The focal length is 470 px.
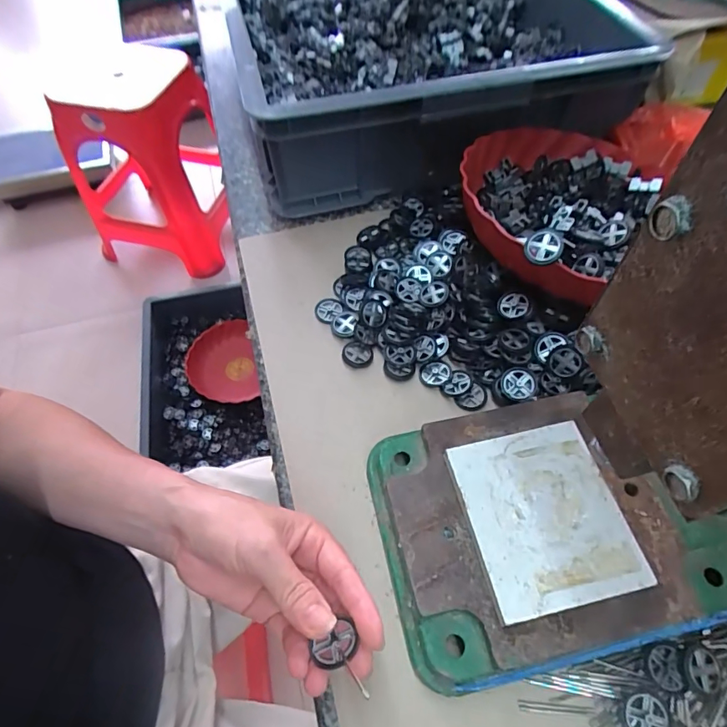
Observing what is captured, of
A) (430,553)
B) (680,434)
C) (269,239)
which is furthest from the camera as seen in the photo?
(269,239)

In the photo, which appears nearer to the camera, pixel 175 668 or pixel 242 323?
pixel 175 668

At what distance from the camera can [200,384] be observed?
1160 mm

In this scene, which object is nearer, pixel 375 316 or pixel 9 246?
pixel 375 316

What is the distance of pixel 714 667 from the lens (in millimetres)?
285

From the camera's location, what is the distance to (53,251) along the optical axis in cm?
149.7

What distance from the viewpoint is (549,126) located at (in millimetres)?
496

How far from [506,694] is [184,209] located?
4.238 feet

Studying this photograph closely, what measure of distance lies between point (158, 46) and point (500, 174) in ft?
7.56

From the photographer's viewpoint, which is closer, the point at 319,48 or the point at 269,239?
the point at 269,239

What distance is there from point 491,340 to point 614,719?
0.26 m

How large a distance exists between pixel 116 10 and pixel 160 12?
324 mm

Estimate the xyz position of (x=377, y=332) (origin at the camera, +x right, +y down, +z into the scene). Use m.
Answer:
(0.012, -0.028, 0.416)

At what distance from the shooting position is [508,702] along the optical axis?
284 mm

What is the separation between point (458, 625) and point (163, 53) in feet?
8.63

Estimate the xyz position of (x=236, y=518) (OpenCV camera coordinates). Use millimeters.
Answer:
(-72, 88, 268)

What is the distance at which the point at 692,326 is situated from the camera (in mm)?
130

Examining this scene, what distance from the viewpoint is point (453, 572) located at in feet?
0.94

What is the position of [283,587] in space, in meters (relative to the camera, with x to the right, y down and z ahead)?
(-0.042, 0.118, 0.249)

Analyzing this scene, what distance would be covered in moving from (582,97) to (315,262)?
12.18 inches

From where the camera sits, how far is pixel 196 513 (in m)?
0.28

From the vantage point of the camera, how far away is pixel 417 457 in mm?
339

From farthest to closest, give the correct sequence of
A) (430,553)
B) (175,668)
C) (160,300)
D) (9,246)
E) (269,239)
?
(9,246) → (160,300) → (269,239) → (175,668) → (430,553)
